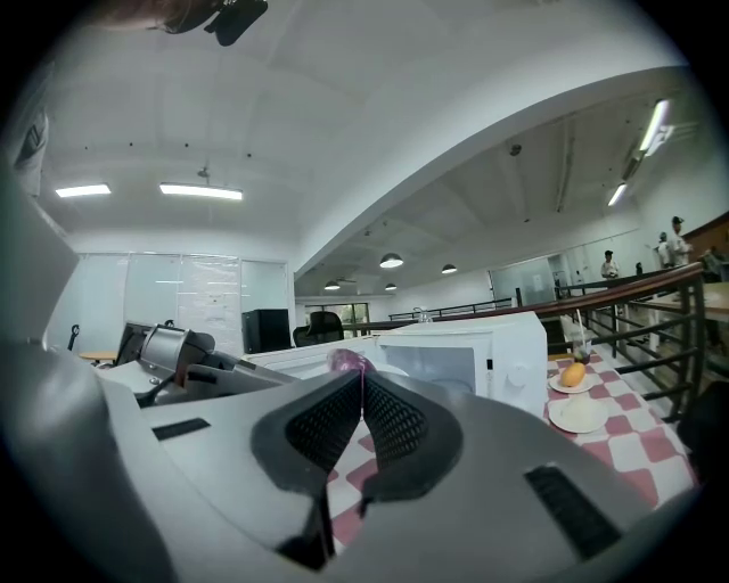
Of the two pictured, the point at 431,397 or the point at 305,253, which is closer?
the point at 431,397

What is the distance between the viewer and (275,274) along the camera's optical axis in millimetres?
3191

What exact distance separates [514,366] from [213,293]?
3.790m

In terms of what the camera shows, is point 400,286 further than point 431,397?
Yes

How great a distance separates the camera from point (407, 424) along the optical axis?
65mm

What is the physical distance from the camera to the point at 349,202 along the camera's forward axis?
197.3 centimetres

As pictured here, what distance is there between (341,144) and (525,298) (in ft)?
18.897

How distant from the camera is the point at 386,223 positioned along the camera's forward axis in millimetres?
3616

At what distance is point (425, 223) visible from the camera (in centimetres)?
366.4

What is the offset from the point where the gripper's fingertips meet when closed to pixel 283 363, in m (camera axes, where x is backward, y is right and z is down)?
(-0.245, -0.184, 0.117)

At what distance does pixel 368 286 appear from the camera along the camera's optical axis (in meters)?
5.653

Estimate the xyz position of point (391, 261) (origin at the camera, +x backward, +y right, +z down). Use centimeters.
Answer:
(-346.5, 49.5, -57.0)

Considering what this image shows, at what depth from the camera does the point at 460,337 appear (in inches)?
13.26

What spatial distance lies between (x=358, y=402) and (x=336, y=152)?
116.51 inches

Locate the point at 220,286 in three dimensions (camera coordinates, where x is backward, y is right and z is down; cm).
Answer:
(-259.1, -268.1, -5.1)

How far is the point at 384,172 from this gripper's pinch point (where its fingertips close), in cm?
185.7

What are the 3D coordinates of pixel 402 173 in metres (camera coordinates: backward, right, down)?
(-1.327, 0.312, -1.013)

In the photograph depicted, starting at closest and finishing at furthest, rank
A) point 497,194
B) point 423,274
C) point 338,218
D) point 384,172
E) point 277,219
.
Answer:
point 384,172 < point 338,218 < point 497,194 < point 277,219 < point 423,274

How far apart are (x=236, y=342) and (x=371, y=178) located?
338.4cm

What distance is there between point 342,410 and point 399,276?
569.6cm

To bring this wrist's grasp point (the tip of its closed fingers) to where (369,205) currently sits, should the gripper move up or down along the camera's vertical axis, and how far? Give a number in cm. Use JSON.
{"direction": "up", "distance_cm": 91.4}

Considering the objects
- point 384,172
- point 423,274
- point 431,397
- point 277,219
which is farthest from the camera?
point 423,274

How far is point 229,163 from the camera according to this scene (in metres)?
1.977

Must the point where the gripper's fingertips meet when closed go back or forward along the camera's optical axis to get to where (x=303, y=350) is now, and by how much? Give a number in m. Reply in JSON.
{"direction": "forward", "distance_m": 0.281}

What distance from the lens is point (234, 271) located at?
2766mm

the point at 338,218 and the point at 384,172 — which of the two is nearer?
the point at 384,172

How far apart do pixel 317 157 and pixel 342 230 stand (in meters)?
1.472
